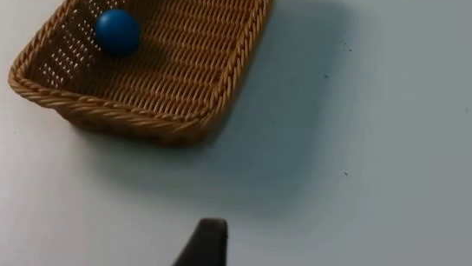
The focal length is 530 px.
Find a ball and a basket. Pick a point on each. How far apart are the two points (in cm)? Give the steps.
Ball: at (118, 31), depth ≈ 50.8 cm
Basket: at (111, 109), depth ≈ 41.7 cm
Difference in the image plane ≈ 7.7 cm
Depth difference = 50.8 − 41.7 = 9.1 cm
Distance = √(difference in the image plane² + depth difference²) = √(7.7² + 9.1²) = 11.9 cm
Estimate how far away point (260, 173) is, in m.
0.46
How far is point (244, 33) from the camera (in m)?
0.49
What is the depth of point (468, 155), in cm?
48.1
